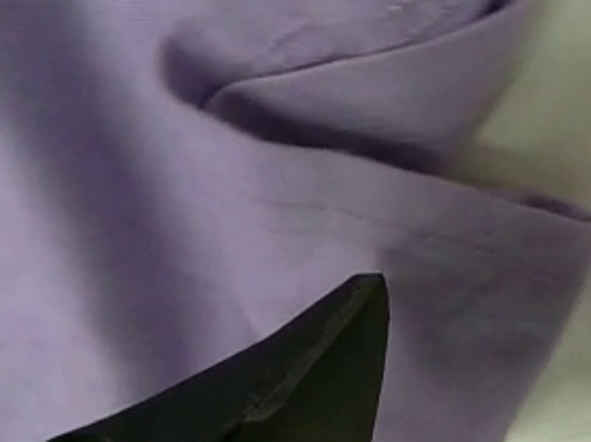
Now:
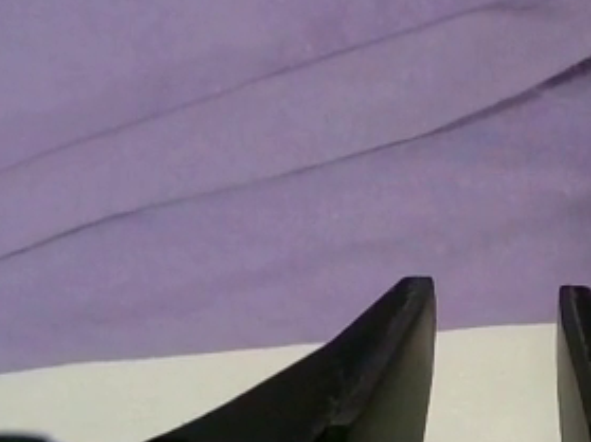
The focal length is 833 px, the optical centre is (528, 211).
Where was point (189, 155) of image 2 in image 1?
out of view
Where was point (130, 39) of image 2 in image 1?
out of view
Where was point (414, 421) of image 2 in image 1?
on the gripper
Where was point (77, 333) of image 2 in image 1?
out of view
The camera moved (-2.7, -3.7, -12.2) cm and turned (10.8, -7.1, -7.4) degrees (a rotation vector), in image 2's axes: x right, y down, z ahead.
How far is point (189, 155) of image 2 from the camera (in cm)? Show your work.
In image 1: out of view, so can't triangulate
Estimated depth ≈ 28.4 cm
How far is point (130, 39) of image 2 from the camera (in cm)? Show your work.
In image 1: out of view, so can't triangulate
Estimated depth ≈ 27.1 cm
